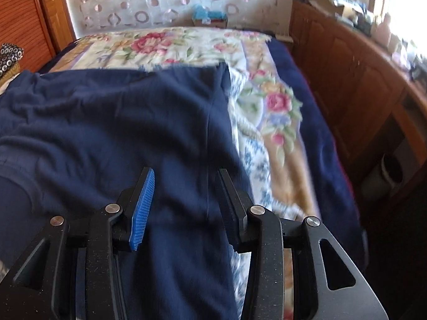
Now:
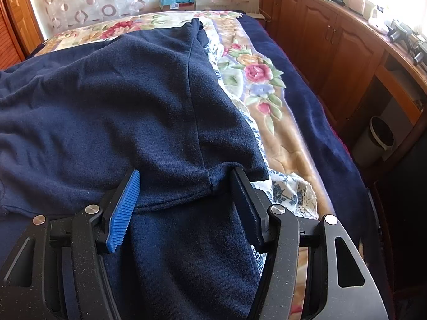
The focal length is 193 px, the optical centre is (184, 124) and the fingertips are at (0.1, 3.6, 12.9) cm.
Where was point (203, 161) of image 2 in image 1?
[208, 196]
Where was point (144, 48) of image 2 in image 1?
[174, 91]
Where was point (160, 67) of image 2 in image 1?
[186, 113]
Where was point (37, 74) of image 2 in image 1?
[75, 91]
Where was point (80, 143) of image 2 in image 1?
[115, 167]
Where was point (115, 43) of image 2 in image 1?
[149, 80]
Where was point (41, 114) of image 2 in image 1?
[80, 132]
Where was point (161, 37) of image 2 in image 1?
[190, 80]
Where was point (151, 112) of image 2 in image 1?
[175, 152]
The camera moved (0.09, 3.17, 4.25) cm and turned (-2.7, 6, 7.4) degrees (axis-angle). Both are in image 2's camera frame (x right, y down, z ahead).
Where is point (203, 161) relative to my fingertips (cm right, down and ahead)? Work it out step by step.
Same point in image 1: (208, 196)
Lens distortion: too large to triangulate
Depth by eye: about 11.4 cm
Right of the camera = (x - centre x) * depth / focal length = (203 - 184) * 11.4 / 193 = 1.1 cm
Down from the camera = (y - centre y) * depth / focal length = (161 - 124) * 11.4 / 193 = 2.2 cm
From the fingertips = (right, down, depth) - fingertips = (1.1, 2.2, 11.4) - (0.1, 3.6, 12.9) = (1.0, -1.4, -1.5) cm
Between the fingers? maybe
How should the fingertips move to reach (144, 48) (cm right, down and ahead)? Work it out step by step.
Same point in image 1: (174, 91)
Lens distortion: too large to triangulate
Depth by eye: about 16.6 cm
Right of the camera: about -3.7 cm
Down from the camera: about -7.0 cm
From the fingertips = (right, down, depth) - fingertips = (-3.7, -7.0, 16.6) - (0.1, 3.6, 12.9) = (-3.8, -10.6, 3.7) cm
Between the fingers? no
